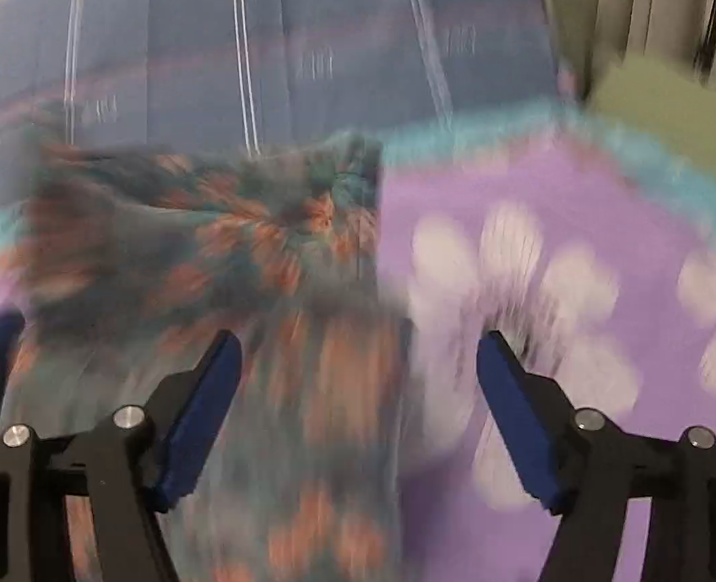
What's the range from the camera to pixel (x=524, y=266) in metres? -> approx. 0.345 m
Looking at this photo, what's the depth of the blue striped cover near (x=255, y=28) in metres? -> approx. 0.566 m
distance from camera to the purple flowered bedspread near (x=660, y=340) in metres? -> approx. 0.292 m
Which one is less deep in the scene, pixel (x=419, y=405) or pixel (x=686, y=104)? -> pixel (x=419, y=405)
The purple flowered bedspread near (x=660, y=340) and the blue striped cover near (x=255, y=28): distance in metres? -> approx. 0.698 m
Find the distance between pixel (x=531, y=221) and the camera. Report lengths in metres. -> approx. 0.377 m
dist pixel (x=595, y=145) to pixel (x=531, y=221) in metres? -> approx. 0.241 m
